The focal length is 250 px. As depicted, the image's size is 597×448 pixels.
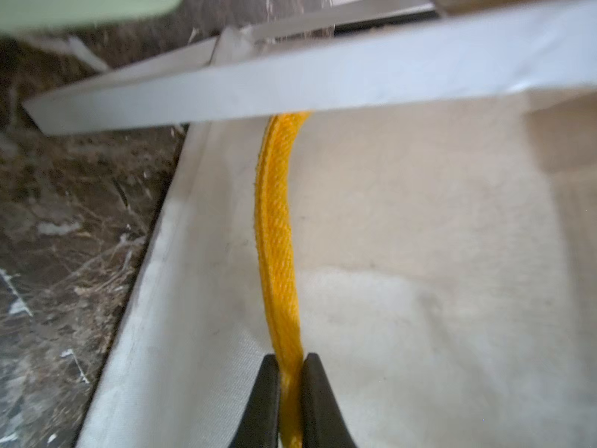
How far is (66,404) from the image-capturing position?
11.6 cm

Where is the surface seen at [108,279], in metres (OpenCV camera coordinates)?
(-0.102, 0.028, 0.130)

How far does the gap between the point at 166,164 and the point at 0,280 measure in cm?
9.2

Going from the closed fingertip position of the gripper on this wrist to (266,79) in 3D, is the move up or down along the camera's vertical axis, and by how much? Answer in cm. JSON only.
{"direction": "up", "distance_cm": 8.2}

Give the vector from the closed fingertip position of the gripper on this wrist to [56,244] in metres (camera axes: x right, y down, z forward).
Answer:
(-0.103, -0.042, 0.013)

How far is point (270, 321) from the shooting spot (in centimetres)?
8.7

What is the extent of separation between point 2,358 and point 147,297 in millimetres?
58

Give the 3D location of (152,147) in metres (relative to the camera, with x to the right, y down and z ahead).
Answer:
(-0.089, -0.043, 0.147)

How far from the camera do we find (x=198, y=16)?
0.562 feet

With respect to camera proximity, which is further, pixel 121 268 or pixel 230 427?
pixel 121 268

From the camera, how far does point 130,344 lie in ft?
0.452

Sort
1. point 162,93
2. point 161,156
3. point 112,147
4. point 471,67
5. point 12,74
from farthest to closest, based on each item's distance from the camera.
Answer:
point 161,156
point 112,147
point 12,74
point 162,93
point 471,67

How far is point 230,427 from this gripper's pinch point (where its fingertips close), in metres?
0.050

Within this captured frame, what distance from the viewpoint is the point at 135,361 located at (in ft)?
0.444

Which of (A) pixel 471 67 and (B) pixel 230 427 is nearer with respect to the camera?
(A) pixel 471 67

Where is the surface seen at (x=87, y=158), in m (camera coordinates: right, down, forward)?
(-0.101, -0.029, 0.115)

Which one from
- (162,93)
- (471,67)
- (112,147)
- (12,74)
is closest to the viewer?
(471,67)

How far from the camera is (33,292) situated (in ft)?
0.330

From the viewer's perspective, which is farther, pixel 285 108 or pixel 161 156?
pixel 161 156

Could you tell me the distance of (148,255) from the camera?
0.491 ft

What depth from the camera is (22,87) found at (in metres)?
0.091

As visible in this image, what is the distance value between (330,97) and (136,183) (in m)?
0.131

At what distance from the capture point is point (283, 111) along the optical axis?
0.199 feet

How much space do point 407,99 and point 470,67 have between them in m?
0.011

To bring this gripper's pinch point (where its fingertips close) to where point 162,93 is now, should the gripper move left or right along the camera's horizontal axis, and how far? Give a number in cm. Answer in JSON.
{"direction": "left", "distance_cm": 3.3}

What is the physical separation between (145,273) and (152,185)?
0.050 metres
